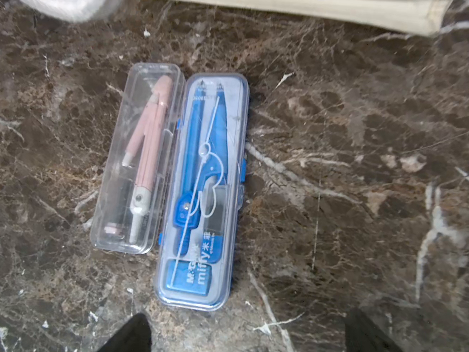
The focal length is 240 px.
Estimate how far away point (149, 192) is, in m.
0.18
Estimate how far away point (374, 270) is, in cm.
15.4
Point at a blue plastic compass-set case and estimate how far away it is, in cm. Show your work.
Location: (201, 193)
Edge pixels: (189, 308), (220, 73)
Span in the image = sqrt((220 - 189)^2 + (308 - 73)^2) = 237 px
True span: about 15.7 cm
Distance from the camera = focal length * true span / span in the image = 240 * 15.7 / 237 = 15.9 cm
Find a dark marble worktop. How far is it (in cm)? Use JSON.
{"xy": [387, 197], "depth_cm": 16.3}
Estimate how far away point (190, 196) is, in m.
0.17
